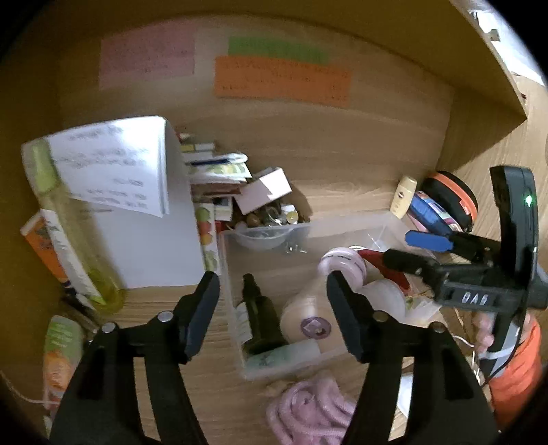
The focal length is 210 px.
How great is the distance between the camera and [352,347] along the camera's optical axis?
7.2 centimetres

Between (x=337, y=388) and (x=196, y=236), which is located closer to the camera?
(x=337, y=388)

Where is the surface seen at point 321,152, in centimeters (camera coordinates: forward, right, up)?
(33.6, 7.9, 11.9)

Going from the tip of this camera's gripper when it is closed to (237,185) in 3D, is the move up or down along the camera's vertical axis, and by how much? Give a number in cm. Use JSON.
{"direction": "up", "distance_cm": 7.4}

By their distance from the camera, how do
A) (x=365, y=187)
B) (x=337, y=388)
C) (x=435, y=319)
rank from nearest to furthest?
(x=337, y=388) → (x=435, y=319) → (x=365, y=187)

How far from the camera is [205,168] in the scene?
217 mm

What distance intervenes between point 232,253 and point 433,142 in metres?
0.507

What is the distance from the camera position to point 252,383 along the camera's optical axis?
164 millimetres

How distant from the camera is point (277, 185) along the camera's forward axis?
0.271m

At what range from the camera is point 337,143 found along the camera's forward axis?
1.095 feet

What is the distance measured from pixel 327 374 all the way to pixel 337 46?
0.436 metres

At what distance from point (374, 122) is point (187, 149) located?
31.7 centimetres

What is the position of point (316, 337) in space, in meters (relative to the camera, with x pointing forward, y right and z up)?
(0.174, 0.039, -0.107)

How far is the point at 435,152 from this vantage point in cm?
39.5

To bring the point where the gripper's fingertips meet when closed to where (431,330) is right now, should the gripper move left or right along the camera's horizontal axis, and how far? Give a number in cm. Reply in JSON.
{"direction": "right", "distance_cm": 6.2}

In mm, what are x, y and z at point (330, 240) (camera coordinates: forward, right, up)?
(298, 81, -26)

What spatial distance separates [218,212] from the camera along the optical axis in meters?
0.235

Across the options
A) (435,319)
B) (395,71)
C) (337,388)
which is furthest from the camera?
(395,71)

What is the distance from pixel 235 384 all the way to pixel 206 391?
3.1cm

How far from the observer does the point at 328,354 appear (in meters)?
0.132

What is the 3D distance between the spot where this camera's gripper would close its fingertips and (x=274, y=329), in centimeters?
8.0

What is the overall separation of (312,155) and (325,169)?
0.129 ft

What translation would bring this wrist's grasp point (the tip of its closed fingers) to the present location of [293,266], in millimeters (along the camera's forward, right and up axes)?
(166, 26, -28)

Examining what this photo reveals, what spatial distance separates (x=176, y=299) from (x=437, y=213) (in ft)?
1.597

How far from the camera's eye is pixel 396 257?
16.2 cm

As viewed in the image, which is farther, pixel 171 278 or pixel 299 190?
pixel 299 190

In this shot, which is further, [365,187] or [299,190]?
[365,187]
